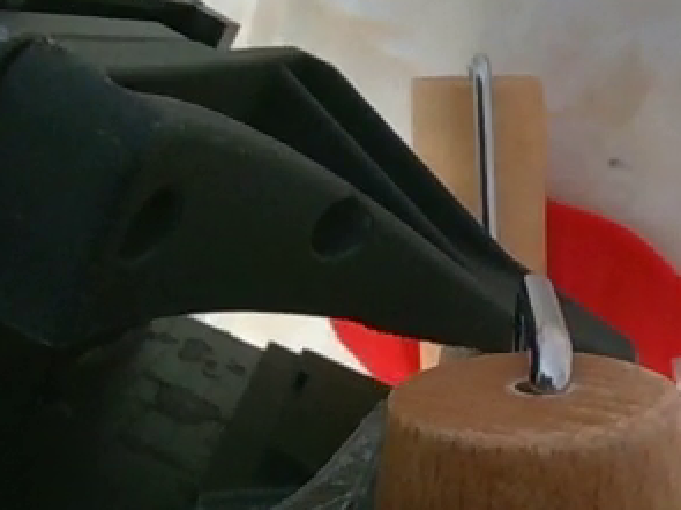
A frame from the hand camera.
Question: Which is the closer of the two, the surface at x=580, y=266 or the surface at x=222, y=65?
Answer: the surface at x=222, y=65

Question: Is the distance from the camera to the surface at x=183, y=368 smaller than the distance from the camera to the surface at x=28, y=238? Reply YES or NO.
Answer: NO

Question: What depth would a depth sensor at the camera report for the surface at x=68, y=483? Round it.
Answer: 0.13 metres

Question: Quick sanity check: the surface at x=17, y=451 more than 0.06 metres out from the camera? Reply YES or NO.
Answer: YES

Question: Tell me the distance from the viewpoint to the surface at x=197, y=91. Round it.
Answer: 0.12 metres

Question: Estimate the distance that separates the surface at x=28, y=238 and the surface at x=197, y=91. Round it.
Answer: 0.04 metres

